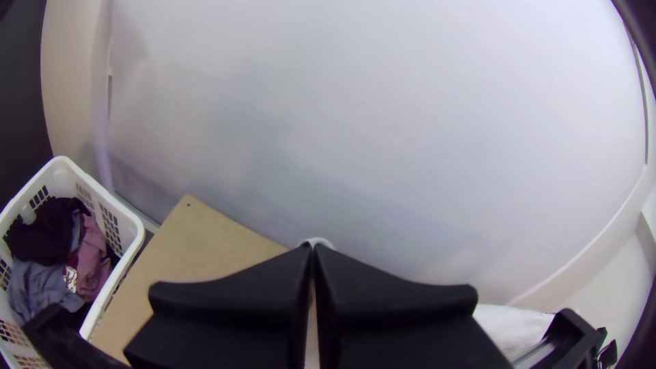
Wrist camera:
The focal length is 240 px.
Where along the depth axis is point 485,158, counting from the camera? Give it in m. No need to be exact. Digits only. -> 0.41
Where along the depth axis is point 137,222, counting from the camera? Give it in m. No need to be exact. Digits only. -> 0.42
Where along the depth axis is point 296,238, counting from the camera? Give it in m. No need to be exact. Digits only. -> 0.67
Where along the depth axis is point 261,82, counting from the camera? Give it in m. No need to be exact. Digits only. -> 0.40
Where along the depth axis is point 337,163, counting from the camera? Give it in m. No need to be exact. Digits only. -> 0.50
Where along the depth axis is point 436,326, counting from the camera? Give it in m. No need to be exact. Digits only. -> 0.04
